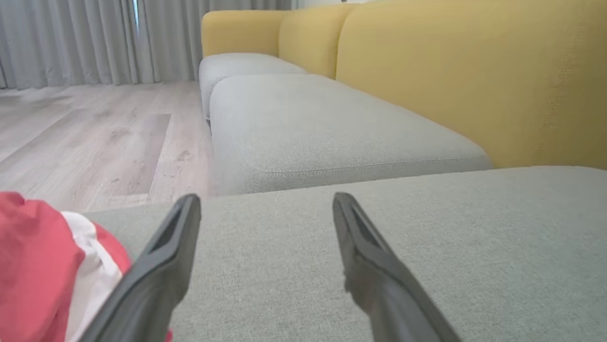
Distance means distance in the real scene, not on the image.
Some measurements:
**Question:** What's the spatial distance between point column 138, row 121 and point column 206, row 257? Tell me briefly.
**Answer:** Around 78.1 in, point to point.

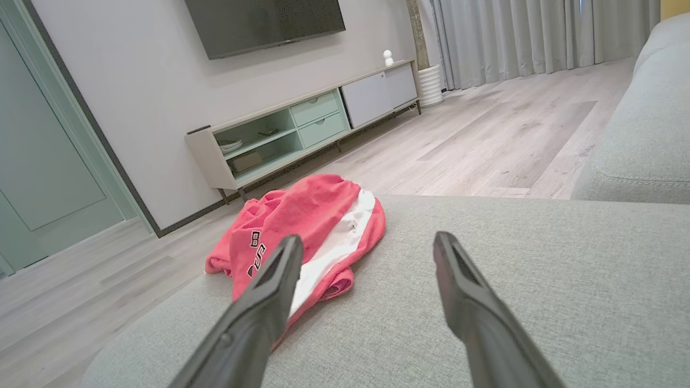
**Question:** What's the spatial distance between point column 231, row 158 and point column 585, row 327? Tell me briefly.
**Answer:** Around 84.5 in, point to point.

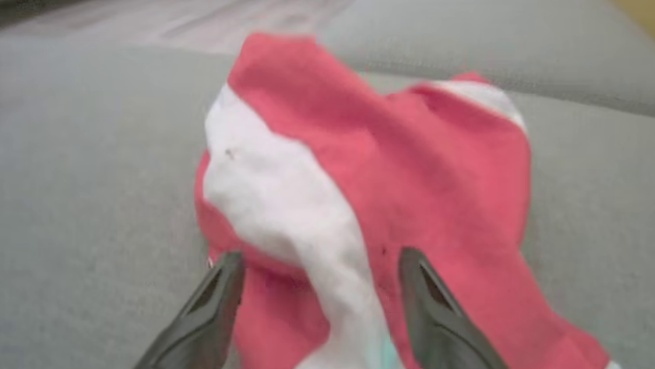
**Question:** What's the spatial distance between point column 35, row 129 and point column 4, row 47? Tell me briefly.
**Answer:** Around 8.4 in, point to point.

